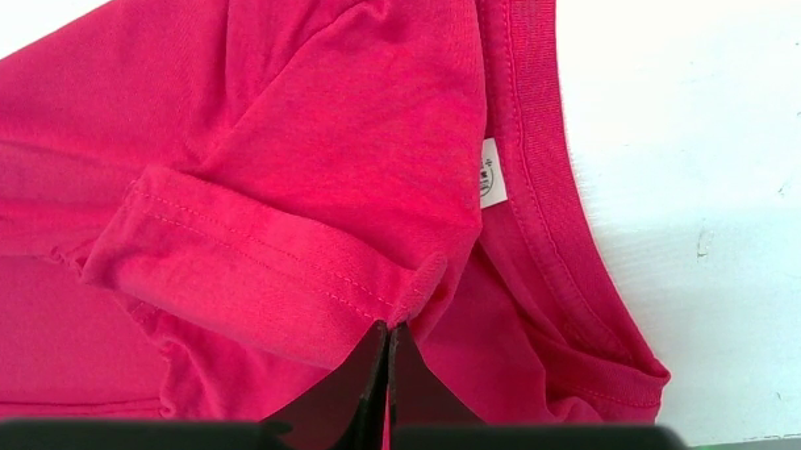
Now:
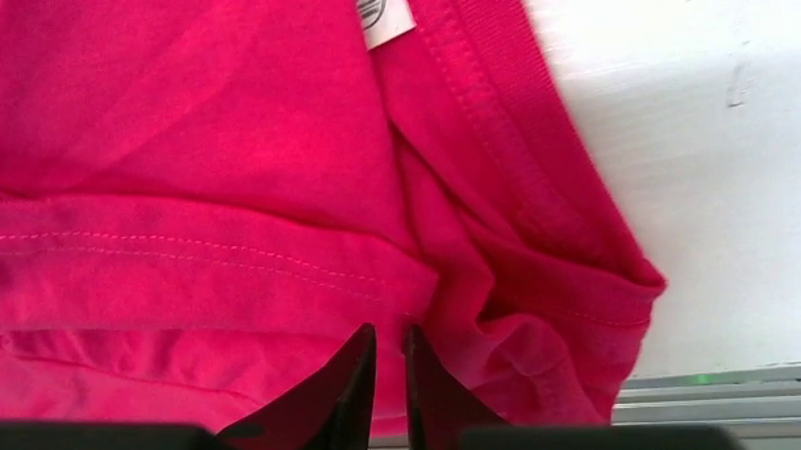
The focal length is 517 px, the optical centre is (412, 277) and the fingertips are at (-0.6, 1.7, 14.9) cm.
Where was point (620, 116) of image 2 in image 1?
[631, 258]
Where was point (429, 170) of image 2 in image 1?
[511, 297]
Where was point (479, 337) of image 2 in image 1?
[549, 417]
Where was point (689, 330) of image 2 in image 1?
[691, 412]
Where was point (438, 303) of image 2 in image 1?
[511, 384]
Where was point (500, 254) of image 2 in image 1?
[555, 353]
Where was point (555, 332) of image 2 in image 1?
[594, 410]
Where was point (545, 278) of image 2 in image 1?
[586, 368]
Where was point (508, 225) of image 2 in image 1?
[560, 334]
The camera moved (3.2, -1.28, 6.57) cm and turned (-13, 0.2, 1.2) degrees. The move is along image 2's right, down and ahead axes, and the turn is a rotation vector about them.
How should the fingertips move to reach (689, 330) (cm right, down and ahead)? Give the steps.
Same point in image 1: (691, 412)
Lens distortion: small
Corrected for the turn = (691, 412) rotated by (13, -0.2, -1.2) degrees = (682, 286)
Shift in y = 286 - 330 = -44 px
Pixels from centre = 286 - 277 = 9 px
Depth = (focal length * move down - pixels from centre * move ahead) / shift = (517 * (-1.28) - 9 * 6.57) / (-44) = (-661.76 - 59.13) / (-44) = -720.89 / (-44) = 16.4 cm
Right of the camera = (x - centre x) * depth / focal length = (689 - 412) * 16.4 / 517 = 8.8 cm
Down from the camera = (y - centre y) * depth / focal length = (330 - 277) * 16.4 / 517 = 1.7 cm
From the fingertips = (right, down, depth) - fingertips = (8.8, 1.7, 16.4) - (-0.6, 1.7, 14.9) = (9.4, 0.0, 1.5) cm
Would closing now pinch that exact spot? no
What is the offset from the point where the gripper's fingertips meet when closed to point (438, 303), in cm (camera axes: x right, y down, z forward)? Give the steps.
Same point in image 1: (511, 384)
Lens distortion: small
Corrected for the turn = (511, 384) rotated by (13, -0.2, -1.2) degrees = (508, 263)
Shift in x = 508 - 438 = 70 px
Pixels from centre = 508 - 412 = 96 px
Depth = (focal length * move right - pixels from centre * move ahead) / shift = (517 * 3.2 - 96 * 6.57) / 70 = (1654.4 - 630.72) / 70 = 1023.68 / 70 = 14.6 cm
Right of the camera = (x - centre x) * depth / focal length = (438 - 412) * 14.6 / 517 = 0.7 cm
Down from the camera = (y - centre y) * depth / focal length = (303 - 277) * 14.6 / 517 = 0.7 cm
From the fingertips = (right, down, depth) - fingertips = (0.7, 0.7, 14.6) - (-0.6, 1.7, 14.9) = (1.3, -1.0, -0.3) cm
Would closing now pinch that exact spot? maybe
